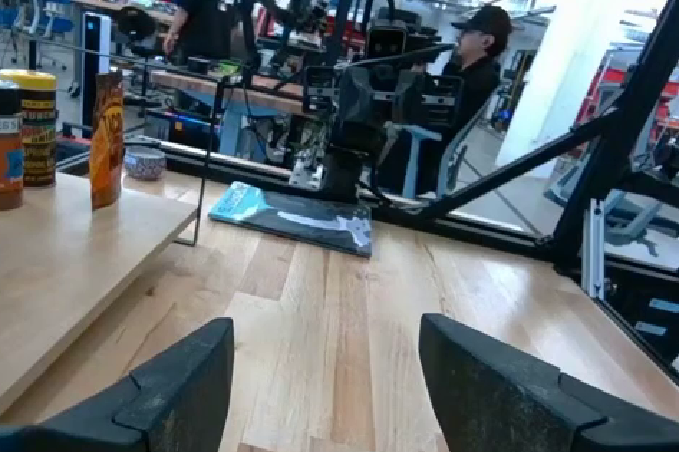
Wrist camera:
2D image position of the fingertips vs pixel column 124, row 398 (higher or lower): higher
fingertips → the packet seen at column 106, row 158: 39.7cm
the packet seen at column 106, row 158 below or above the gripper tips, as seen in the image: above
